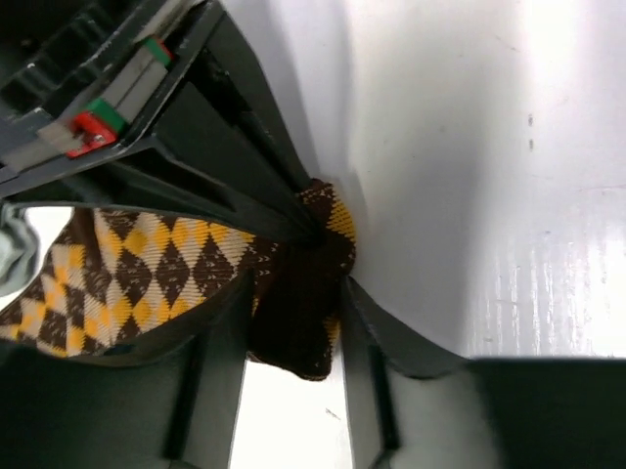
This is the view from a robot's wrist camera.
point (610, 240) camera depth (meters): 0.115
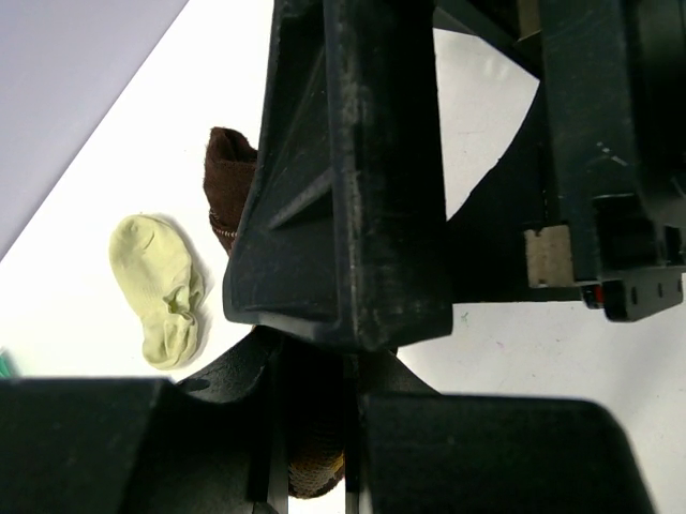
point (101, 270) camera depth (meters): 0.442
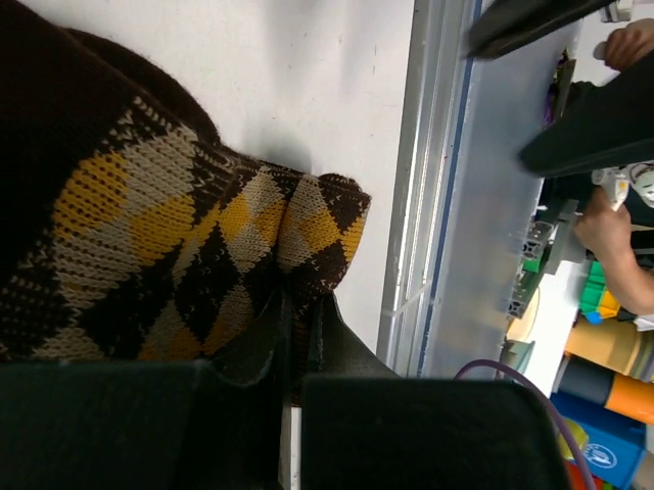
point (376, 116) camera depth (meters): 0.189
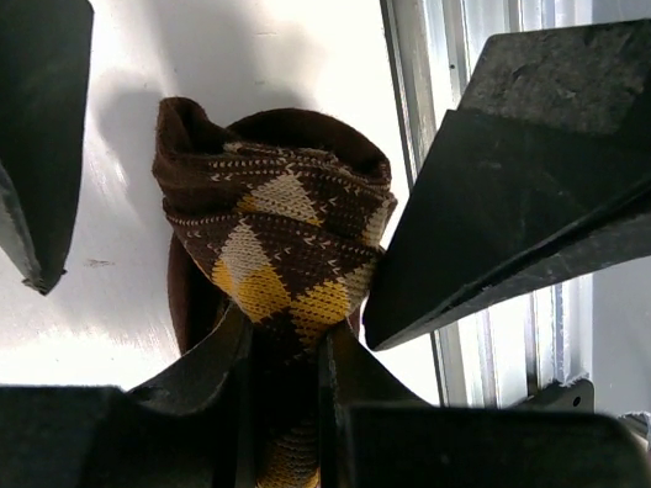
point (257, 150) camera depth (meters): 0.113
